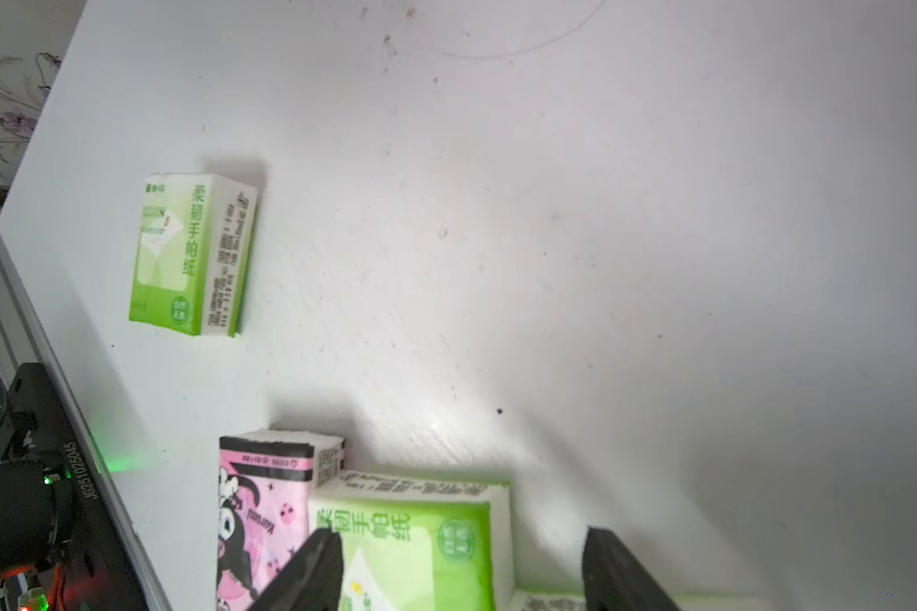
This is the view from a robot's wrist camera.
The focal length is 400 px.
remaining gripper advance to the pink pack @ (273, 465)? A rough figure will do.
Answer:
Around 5 centimetres
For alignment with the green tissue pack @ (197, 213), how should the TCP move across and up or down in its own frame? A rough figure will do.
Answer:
12 centimetres to the left, then 5 centimetres up
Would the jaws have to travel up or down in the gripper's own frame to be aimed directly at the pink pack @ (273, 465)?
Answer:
Down
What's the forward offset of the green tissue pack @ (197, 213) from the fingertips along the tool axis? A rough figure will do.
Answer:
Around 12 centimetres
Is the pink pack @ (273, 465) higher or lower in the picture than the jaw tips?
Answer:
Higher
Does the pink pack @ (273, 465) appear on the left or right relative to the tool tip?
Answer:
Left
